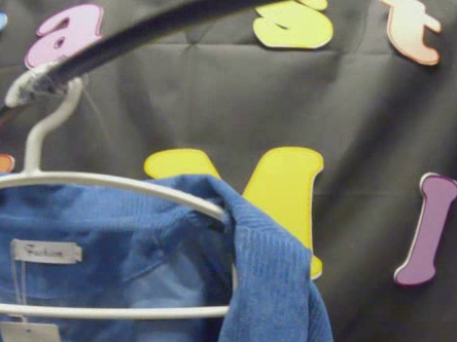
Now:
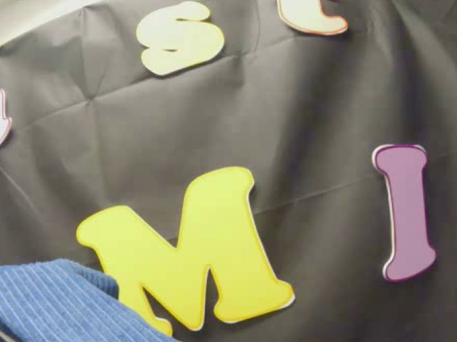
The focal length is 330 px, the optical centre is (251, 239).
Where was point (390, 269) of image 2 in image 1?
[400, 274]
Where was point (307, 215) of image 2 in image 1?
[352, 209]
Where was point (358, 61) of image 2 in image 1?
[435, 93]
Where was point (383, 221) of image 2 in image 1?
[409, 233]
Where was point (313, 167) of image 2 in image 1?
[370, 171]
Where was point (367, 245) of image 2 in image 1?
[390, 249]
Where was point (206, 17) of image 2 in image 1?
[322, 9]
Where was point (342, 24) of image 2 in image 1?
[435, 57]
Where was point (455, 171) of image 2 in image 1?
out of view
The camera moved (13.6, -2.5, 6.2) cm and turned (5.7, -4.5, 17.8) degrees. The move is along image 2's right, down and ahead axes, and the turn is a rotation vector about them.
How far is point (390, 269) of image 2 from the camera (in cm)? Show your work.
Same point in image 1: (400, 274)
Lens distortion: too large to triangulate
Depth by eye: about 56.9 cm
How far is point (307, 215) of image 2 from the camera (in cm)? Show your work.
Same point in image 1: (352, 209)
Lens distortion: too large to triangulate
Depth by eye: about 57.7 cm
